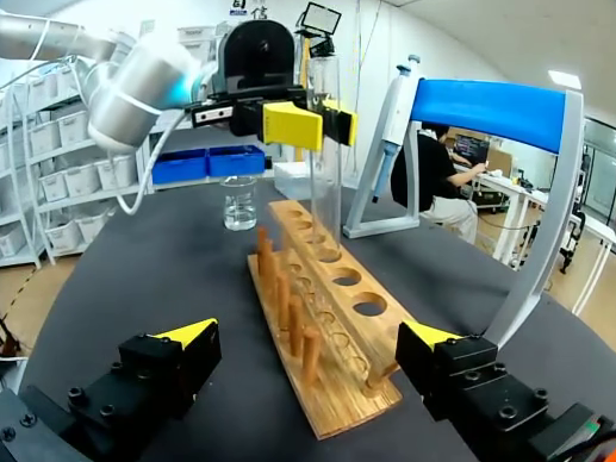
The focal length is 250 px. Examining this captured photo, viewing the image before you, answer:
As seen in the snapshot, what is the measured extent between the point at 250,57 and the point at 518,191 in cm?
174.0

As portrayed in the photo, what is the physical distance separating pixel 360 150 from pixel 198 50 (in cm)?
193.9

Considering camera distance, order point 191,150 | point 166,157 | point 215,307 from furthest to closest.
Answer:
point 191,150
point 166,157
point 215,307

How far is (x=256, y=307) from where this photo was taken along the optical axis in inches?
10.12

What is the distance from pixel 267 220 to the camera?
18.34 inches

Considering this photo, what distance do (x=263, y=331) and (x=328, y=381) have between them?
87 millimetres

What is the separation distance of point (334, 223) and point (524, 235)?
2528 mm

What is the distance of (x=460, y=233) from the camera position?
1.575 metres

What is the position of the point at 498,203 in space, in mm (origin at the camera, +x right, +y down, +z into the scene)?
(2842, -433, 2949)

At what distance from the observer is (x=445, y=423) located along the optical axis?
129 mm

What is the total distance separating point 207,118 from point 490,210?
3888 millimetres

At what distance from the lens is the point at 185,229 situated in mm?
422

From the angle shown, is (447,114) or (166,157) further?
(166,157)

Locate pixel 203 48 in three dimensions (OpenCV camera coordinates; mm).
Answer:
(-770, -1344, 1363)

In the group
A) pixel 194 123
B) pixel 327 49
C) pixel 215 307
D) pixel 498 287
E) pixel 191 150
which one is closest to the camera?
pixel 194 123

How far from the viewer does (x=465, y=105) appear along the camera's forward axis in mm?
229

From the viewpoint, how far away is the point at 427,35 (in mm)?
2317

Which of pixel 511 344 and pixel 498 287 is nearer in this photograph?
pixel 511 344

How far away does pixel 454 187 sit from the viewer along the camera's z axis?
4.834ft

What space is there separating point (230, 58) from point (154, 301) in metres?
0.267

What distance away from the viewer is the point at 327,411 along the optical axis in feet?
0.459

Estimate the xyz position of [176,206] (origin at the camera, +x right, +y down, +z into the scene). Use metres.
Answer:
(-0.305, -0.058, 0.529)

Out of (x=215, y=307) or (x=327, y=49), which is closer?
(x=215, y=307)
